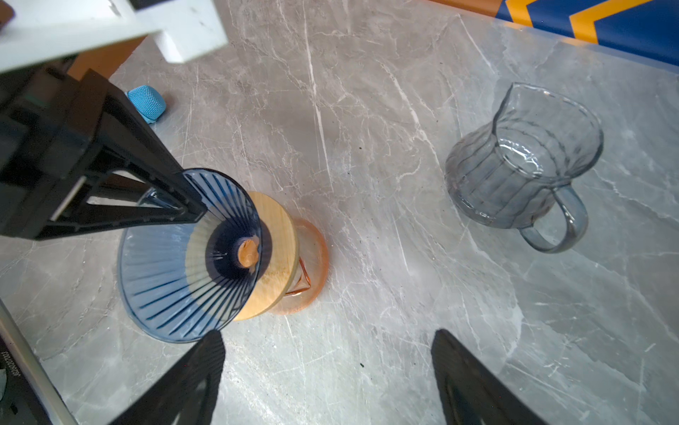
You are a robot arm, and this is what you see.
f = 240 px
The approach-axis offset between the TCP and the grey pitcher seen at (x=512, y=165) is 11.9 cm.
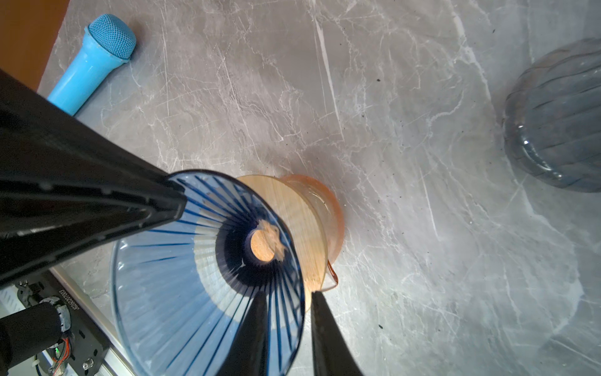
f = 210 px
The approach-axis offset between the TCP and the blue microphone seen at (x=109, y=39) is 25.8 cm.
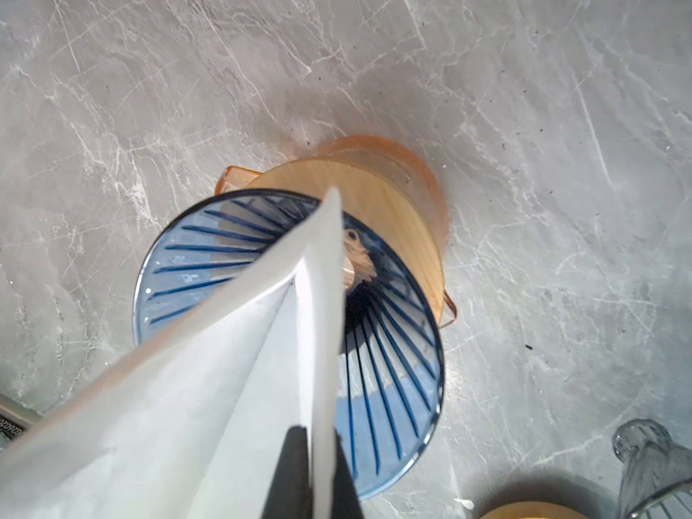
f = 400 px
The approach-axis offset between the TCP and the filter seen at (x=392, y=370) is 3.2 cm.
